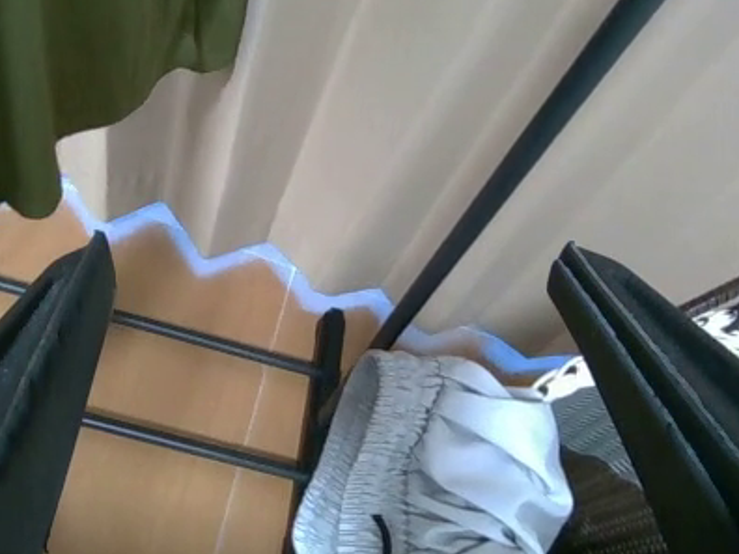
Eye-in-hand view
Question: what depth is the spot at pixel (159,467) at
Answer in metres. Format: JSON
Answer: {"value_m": 0.733}

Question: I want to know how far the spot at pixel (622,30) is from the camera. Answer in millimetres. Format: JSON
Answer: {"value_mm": 396}

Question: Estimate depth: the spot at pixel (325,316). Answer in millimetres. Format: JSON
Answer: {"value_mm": 947}

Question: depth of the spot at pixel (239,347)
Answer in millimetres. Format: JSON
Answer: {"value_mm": 858}

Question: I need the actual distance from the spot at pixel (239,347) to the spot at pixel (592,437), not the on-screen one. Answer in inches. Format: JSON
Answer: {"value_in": 18.7}

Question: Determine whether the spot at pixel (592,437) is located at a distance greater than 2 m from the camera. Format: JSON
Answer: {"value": false}

